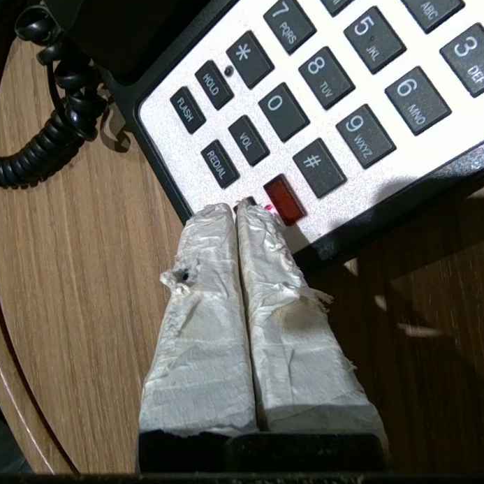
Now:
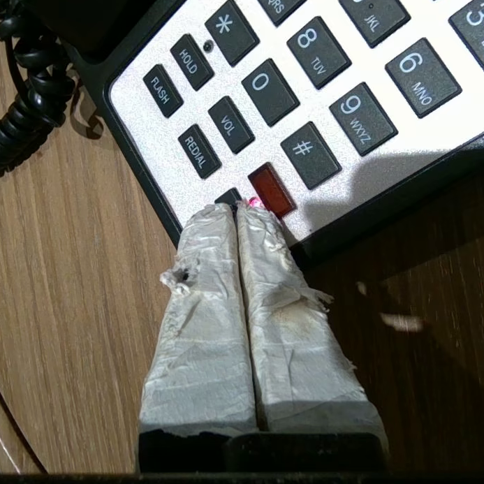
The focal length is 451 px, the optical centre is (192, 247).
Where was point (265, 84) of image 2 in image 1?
[279, 105]
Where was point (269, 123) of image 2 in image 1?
[283, 139]
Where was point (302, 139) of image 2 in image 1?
[312, 153]
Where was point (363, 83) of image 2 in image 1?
[365, 105]
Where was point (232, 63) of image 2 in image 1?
[249, 86]
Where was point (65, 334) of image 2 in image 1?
[91, 332]
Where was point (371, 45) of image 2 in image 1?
[373, 72]
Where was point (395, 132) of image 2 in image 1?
[394, 147]
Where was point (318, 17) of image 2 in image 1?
[326, 47]
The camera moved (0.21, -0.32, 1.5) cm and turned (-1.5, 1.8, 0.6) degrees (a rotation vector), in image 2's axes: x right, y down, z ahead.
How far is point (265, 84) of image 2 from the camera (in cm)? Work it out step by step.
Same point in image 1: (279, 105)
Lens distortion: small
Corrected for the turn = (279, 105) rotated by (1.5, -1.8, -0.6) degrees = (264, 92)
Shift in y = 92 - 84 = 8 px, too small to triangulate
Estimated depth ~ 11.8 cm
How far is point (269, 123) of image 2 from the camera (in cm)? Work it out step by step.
Same point in image 1: (283, 139)
Lens distortion: small
Corrected for the turn = (283, 139) rotated by (1.5, -1.8, -0.6) degrees = (268, 126)
Shift in y = 126 - 123 = 3 px, too small to triangulate
Estimated depth ~ 11.9 cm
